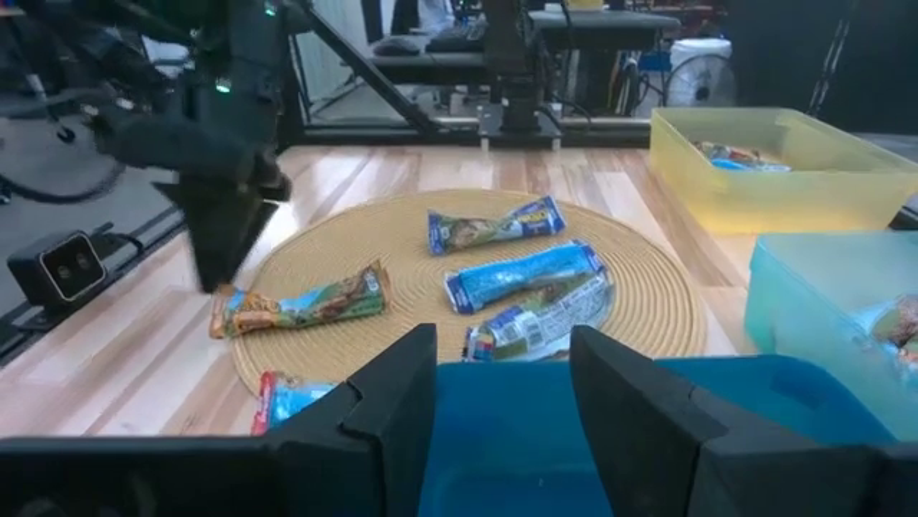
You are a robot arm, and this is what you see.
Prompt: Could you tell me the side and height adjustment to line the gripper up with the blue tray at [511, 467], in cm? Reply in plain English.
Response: Move 1.4 cm right and 12.7 cm down.

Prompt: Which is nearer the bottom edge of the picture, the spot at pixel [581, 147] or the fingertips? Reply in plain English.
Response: The fingertips are nearer the bottom of the picture than the spot at pixel [581, 147].

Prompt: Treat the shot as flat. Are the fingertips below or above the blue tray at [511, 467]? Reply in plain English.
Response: In the shot, the fingertips are above the blue tray at [511, 467].

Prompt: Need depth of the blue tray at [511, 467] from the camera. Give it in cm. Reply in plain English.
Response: Maybe 23.6 cm.

